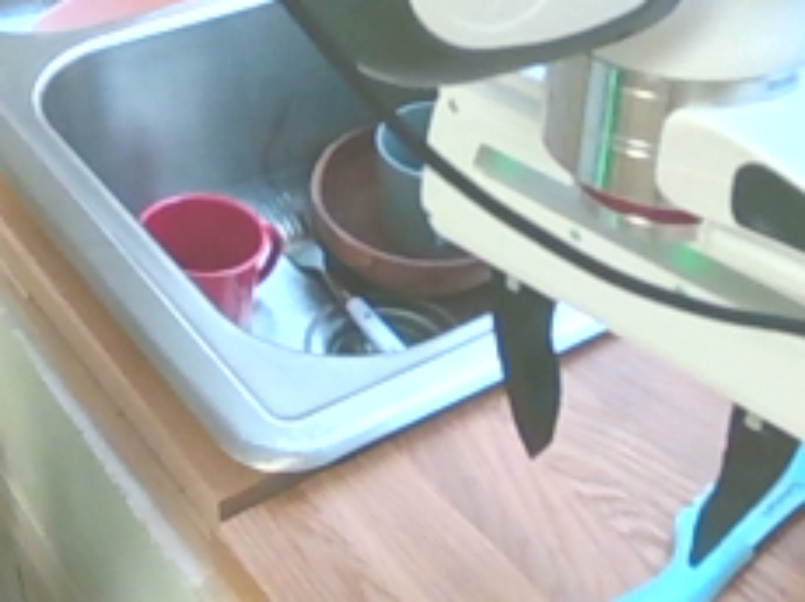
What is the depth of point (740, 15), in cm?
39.4
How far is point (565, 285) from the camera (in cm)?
50.8
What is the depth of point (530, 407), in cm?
56.7
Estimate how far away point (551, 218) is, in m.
0.500
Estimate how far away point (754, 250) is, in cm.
42.1
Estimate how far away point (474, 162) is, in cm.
52.1
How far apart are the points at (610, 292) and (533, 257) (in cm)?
3.6
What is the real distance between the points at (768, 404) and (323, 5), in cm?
21.0
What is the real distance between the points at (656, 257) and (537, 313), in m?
0.080
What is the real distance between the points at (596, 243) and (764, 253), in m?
0.078
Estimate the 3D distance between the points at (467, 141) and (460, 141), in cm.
0.4
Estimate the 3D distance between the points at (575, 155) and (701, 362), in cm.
8.9
